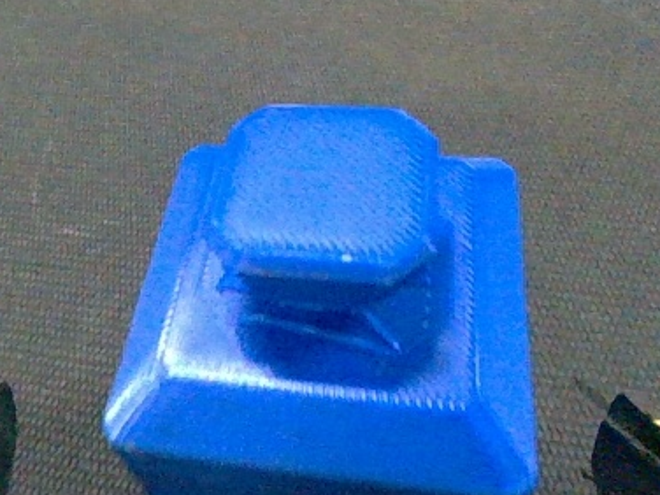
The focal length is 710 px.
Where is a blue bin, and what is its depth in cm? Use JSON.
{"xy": [320, 415], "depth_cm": 7.4}
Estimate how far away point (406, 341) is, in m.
0.076
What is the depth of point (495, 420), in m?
0.071
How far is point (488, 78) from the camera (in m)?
0.211
